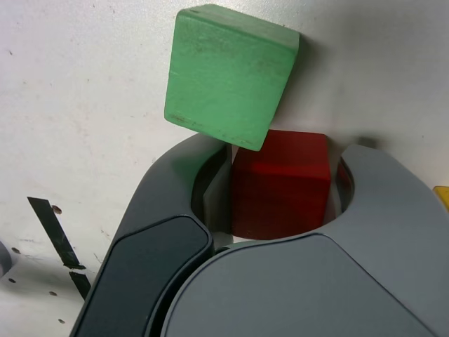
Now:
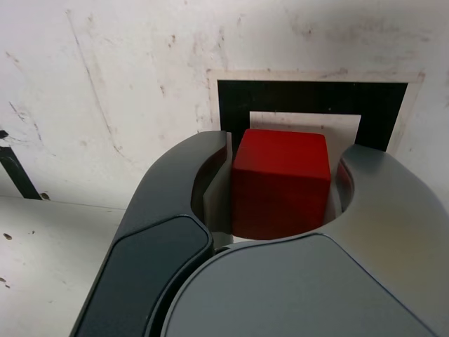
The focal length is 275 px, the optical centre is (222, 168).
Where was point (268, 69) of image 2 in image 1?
hidden
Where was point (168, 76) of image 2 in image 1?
hidden
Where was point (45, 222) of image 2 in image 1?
hidden
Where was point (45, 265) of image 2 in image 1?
out of view
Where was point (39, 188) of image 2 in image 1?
hidden
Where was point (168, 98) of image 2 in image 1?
hidden
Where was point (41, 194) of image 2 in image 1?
hidden
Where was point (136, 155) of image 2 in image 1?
hidden
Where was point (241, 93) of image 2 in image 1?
hidden
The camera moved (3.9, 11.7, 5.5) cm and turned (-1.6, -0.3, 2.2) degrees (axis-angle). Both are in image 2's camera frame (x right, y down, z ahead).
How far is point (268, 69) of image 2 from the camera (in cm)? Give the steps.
In image 1: hidden, so can't triangulate
Estimated depth ≈ 14.4 cm
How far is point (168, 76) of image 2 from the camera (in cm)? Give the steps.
In image 1: hidden, so can't triangulate
Estimated depth ≈ 15.7 cm
